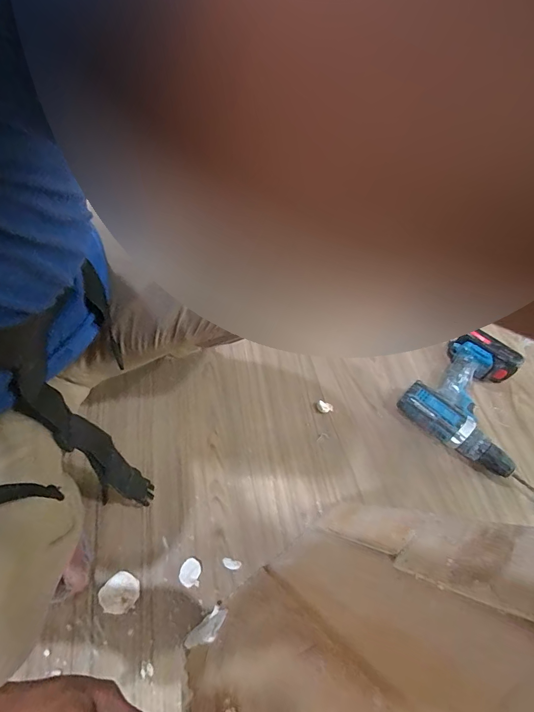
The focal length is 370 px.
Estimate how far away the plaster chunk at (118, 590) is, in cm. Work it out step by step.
Endpoints: (119, 571), (118, 615)
Real span ~ 5.9 cm
Span in pixels = sqrt((119 - 118)**2 + (615 - 571)**2) = 44 px
Distance from the camera = focal length * real span / span in pixels = 370 * 5.9 / 44 = 49.6 cm
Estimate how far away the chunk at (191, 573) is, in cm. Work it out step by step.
Endpoints: (190, 557), (190, 588)
Real span ~ 4.2 cm
Span in pixels = 588 - 557 = 31 px
Distance from the camera = focal length * real span / span in pixels = 370 * 4.2 / 31 = 50.1 cm
